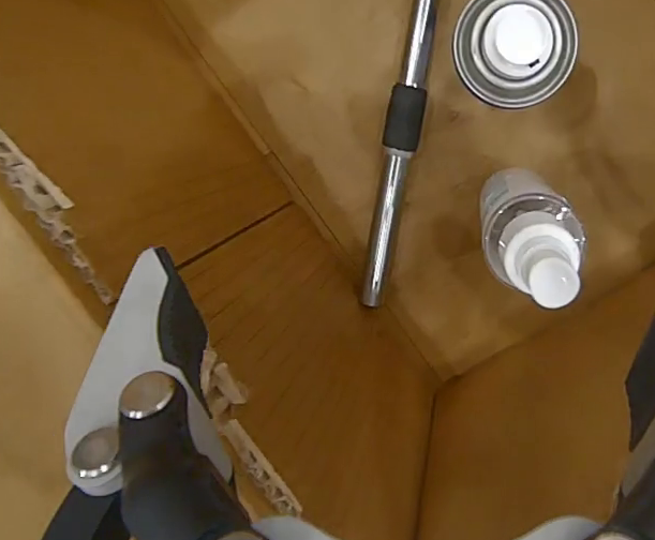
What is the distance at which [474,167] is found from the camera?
0.274 metres

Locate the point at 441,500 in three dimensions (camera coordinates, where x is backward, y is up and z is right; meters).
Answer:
(-0.241, -0.102, 0.050)

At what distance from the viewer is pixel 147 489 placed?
8.1cm

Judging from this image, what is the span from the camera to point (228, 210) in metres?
0.252

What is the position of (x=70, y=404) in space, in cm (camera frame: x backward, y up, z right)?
(-17.4, -3.8, -7.1)

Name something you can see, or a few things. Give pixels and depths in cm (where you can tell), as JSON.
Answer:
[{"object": "bottle", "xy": [531, 231]}, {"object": "rod", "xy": [414, 79], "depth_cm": 25.8}, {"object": "can", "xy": [514, 44], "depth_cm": 15.2}]

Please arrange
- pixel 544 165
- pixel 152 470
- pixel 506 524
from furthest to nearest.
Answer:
pixel 544 165, pixel 506 524, pixel 152 470

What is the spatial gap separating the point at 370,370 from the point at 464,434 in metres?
0.057

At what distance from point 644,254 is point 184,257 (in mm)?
233

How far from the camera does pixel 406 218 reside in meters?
0.294

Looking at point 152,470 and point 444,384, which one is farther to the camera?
point 444,384

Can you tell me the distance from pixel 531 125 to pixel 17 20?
224 mm

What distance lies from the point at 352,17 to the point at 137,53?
0.335ft

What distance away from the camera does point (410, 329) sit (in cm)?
31.9

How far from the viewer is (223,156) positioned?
0.880 ft

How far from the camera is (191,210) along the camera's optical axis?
23.0 cm

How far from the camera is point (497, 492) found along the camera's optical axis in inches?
8.61
